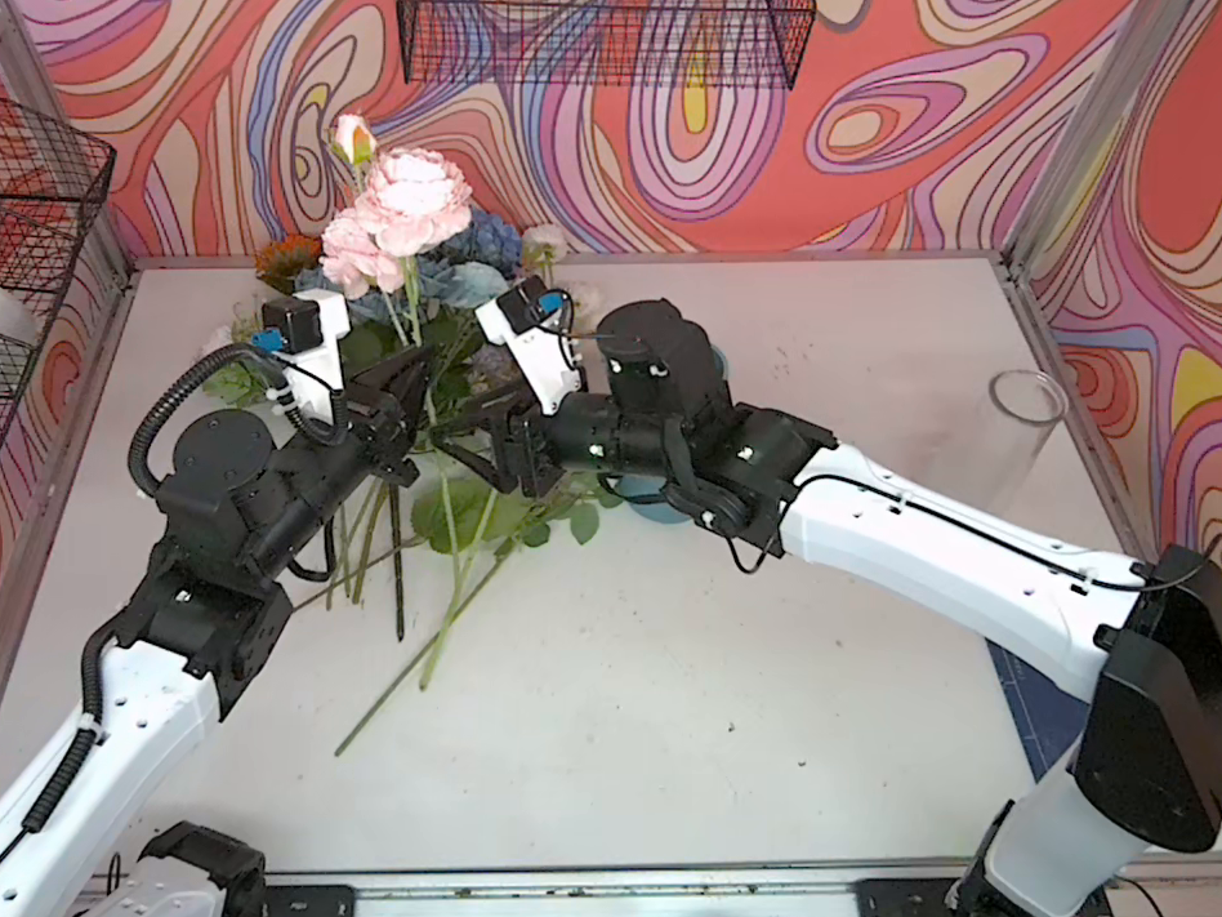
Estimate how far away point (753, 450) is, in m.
0.592
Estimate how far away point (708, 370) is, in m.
0.596
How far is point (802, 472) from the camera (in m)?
0.570
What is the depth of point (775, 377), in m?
1.129
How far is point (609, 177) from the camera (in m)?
1.200
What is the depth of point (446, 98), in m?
1.107
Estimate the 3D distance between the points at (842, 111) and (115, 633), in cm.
95.6
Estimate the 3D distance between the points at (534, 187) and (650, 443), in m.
0.640
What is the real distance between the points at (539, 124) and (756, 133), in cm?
26.4
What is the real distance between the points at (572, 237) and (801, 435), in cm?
70.9
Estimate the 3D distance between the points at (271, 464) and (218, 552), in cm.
6.2
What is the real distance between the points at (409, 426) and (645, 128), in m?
0.612
